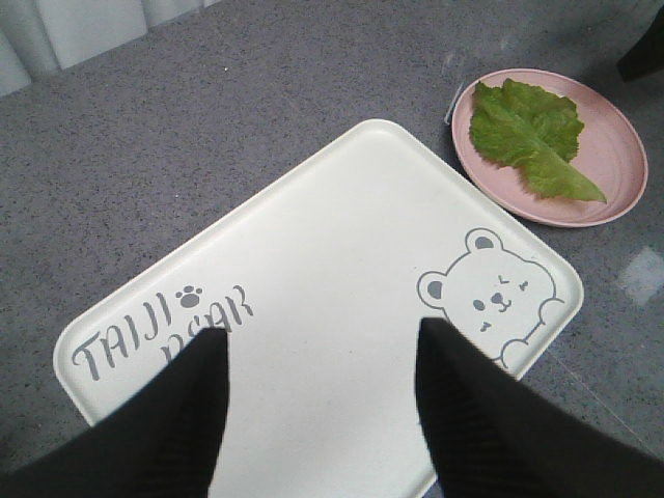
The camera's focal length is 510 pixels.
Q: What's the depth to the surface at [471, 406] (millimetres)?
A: roughly 85 mm
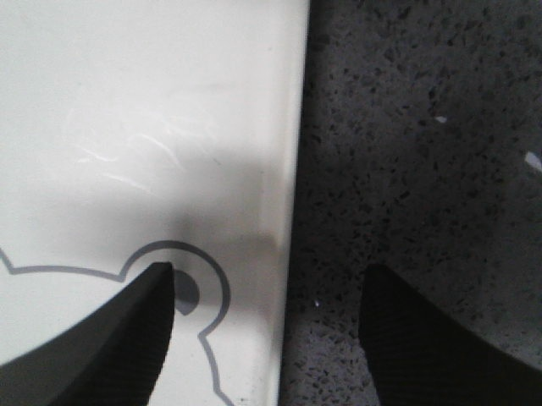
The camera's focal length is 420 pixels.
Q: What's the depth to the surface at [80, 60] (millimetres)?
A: roughly 122 mm
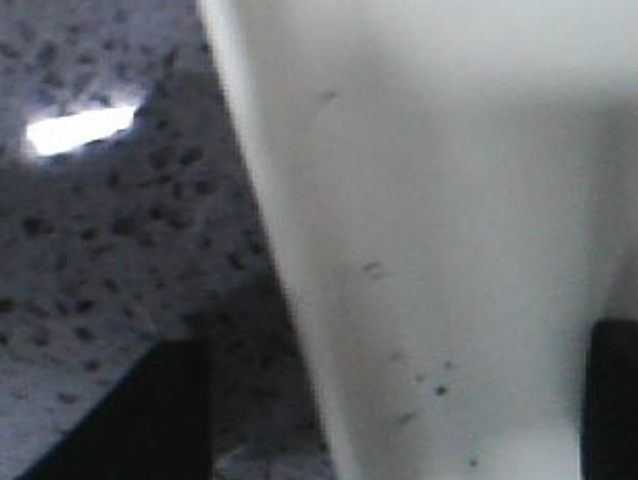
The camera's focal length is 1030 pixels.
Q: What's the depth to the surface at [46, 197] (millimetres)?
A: roughly 119 mm
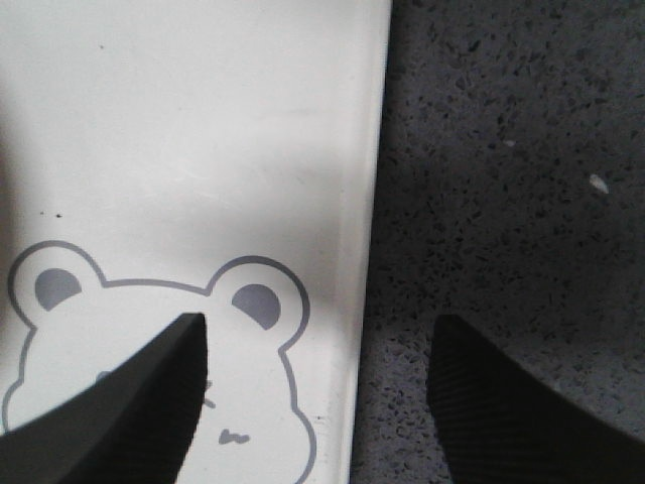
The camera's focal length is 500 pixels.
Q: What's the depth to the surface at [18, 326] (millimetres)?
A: roughly 176 mm
